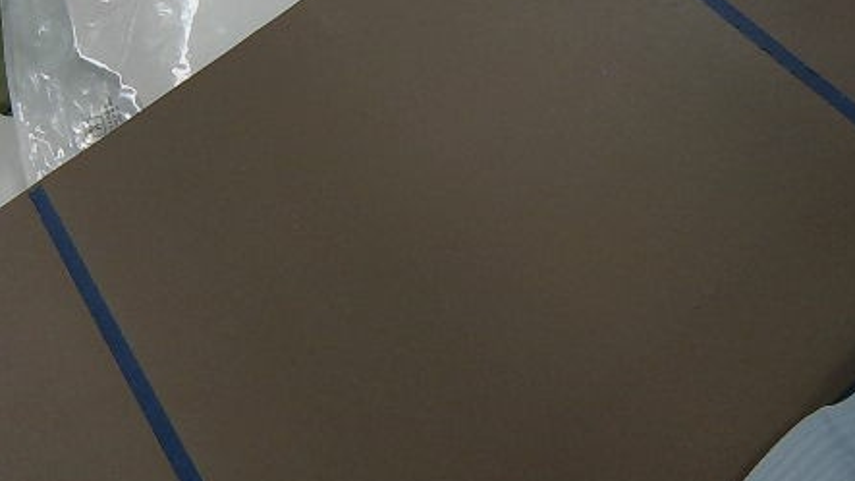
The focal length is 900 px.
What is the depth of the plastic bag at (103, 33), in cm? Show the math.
Real span ≈ 14.5 cm
Endpoints: (4, 44), (194, 23)
Span in pixels = √((194 - 4)² + (44 - 23)²) = 191 px
Distance = focal length × real span / span in pixels = 900 × 14.5 / 191 = 68.3 cm
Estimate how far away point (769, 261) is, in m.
0.470
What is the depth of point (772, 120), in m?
0.508
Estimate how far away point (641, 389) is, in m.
0.449
